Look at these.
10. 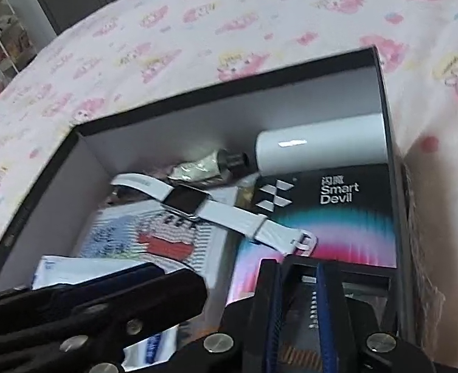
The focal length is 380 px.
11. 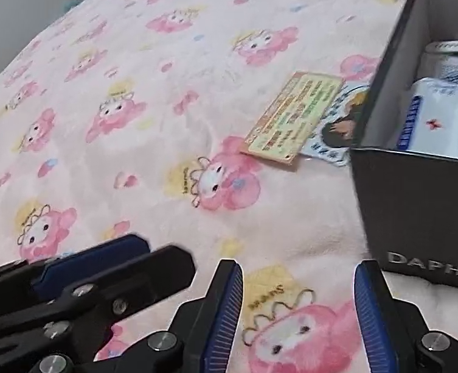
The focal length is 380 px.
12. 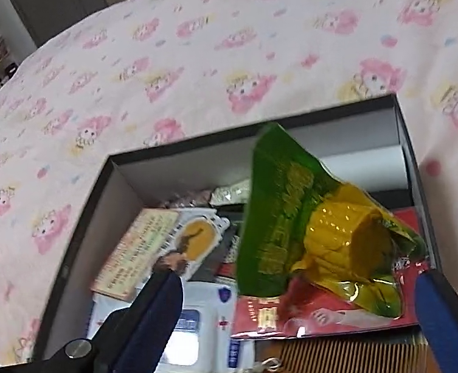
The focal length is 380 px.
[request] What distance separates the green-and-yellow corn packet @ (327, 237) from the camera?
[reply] 8.7in.
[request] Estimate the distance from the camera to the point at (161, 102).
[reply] 24.4in.
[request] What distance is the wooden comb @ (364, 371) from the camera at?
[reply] 8.3in.
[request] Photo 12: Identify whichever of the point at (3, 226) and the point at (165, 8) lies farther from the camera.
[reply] The point at (165, 8).
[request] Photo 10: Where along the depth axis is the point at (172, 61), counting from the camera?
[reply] 24.3in.
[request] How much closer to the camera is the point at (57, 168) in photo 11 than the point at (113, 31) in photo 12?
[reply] 22.7in.
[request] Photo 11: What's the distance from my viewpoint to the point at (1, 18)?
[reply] 69.3in.
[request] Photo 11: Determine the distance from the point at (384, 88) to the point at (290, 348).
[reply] 6.2in.
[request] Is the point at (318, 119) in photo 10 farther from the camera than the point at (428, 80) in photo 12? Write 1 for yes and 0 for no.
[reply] 0
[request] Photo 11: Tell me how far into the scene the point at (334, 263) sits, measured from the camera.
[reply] 9.1in.
